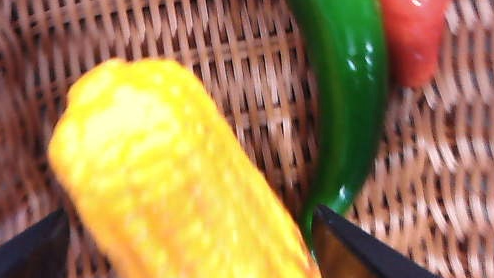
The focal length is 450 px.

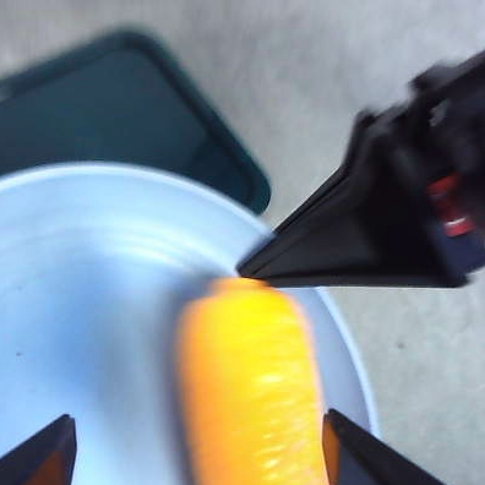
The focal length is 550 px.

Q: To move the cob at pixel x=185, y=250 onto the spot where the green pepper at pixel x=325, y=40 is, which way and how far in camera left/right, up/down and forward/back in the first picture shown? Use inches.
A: right 1.6 inches, then up 2.1 inches, then forward 1.0 inches
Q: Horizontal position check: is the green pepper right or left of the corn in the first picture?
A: right
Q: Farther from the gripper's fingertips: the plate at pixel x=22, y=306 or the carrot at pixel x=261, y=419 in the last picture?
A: the plate
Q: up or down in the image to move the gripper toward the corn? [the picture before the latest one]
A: up
